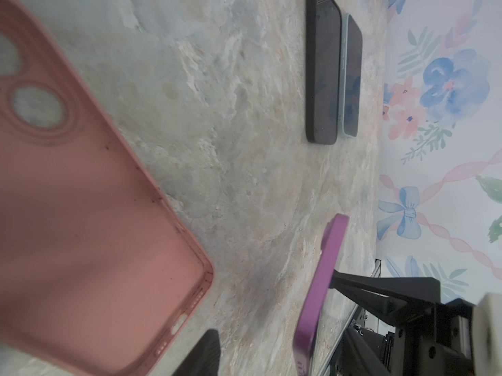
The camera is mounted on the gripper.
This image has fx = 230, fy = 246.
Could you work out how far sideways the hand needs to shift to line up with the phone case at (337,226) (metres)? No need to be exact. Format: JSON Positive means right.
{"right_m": 0.03}
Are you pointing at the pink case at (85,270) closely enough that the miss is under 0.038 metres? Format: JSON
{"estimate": false}
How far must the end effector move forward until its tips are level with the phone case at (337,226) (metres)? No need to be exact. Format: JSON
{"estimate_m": 0.04}
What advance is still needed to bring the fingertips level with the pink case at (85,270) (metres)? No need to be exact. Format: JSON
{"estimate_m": 0.02}
